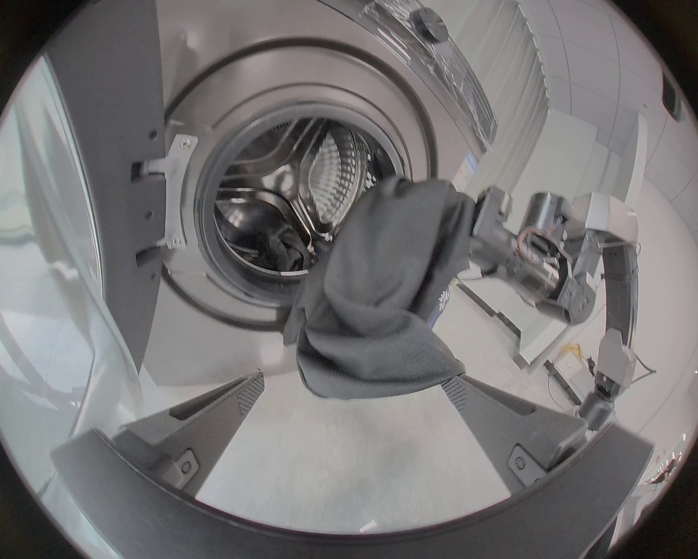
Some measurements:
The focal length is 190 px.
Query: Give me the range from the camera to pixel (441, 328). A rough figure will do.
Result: 119 centimeters
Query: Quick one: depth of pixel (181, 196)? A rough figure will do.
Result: 15 centimeters
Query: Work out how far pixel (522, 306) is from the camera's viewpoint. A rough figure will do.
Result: 178 centimeters
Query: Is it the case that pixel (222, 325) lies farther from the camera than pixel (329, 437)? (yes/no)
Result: No
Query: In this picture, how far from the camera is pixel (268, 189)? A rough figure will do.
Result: 44 centimeters
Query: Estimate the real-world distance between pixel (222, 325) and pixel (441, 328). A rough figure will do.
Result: 127 centimeters
